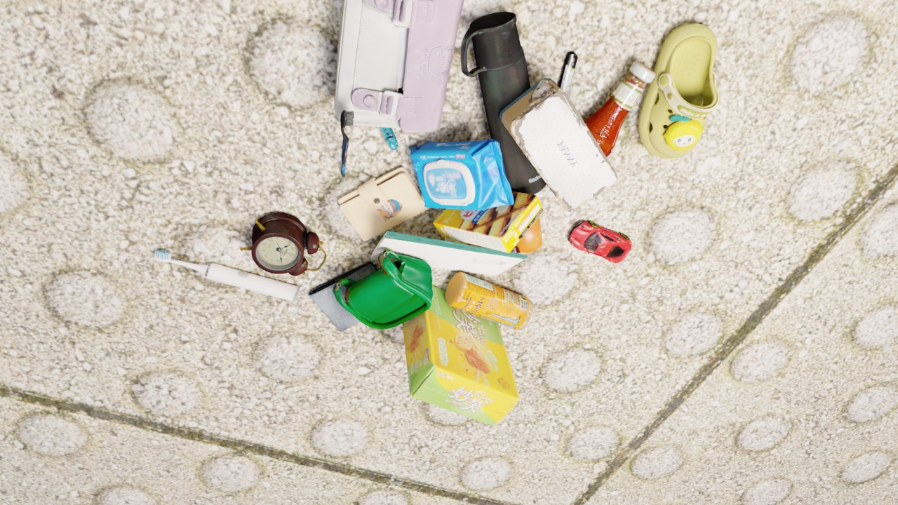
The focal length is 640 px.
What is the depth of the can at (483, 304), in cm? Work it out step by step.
Edge pixels: (446, 286), (530, 316)
True size parallel to the image plane ≈ 14.6 cm
Size in pixels = √((530 - 446)² + (316 - 286)²) = 89 px
Depth = focal length · true size / size in pixels = 640 · 14.6 / 89 = 105.0 cm
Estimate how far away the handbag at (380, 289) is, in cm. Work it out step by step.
Edge pixels: (350, 313), (428, 264)
True size parallel to the image plane ≈ 14.1 cm
Size in pixels = √((428 - 350)² + (313 - 264)²) = 92 px
Depth = focal length · true size / size in pixels = 640 · 14.1 / 92 = 98.1 cm
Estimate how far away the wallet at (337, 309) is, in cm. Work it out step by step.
Edge pixels: (313, 301), (375, 267)
True size parallel to the image plane ≈ 11.7 cm
Size in pixels = √((375 - 313)² + (301 - 267)²) = 71 px
Depth = focal length · true size / size in pixels = 640 · 11.7 / 71 = 105.5 cm
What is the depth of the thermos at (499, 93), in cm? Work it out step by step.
Edge pixels: (485, 14), (528, 193)
True size parallel to the image plane ≈ 24.7 cm
Size in pixels = √((528 - 485)² + (193 - 14)²) = 184 px
Depth = focal length · true size / size in pixels = 640 · 24.7 / 184 = 85.9 cm
